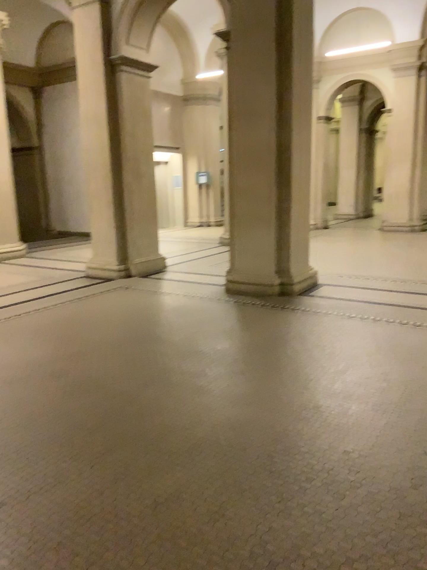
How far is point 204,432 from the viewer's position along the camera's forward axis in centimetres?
268

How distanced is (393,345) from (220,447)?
2134 millimetres

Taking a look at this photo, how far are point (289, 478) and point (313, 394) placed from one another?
3.19 ft

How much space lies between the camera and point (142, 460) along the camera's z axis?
7.91 ft

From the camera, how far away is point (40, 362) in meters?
3.80

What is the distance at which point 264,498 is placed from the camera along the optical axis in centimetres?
210

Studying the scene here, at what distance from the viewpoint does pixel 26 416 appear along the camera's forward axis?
9.57ft

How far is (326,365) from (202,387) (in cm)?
101

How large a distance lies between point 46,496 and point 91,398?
3.28ft

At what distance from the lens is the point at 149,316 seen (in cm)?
496

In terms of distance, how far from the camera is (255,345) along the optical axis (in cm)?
411

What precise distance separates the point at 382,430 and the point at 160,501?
1315 mm

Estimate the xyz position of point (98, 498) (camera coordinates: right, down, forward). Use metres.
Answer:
(-0.52, 0.99, 2.13)

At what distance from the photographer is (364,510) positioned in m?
2.01

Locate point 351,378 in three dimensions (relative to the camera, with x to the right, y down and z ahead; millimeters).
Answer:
(988, 709, 3369)

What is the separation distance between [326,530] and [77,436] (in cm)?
144

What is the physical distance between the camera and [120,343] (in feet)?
13.8

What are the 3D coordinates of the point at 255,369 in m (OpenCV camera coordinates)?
(0.33, 0.69, 3.58)
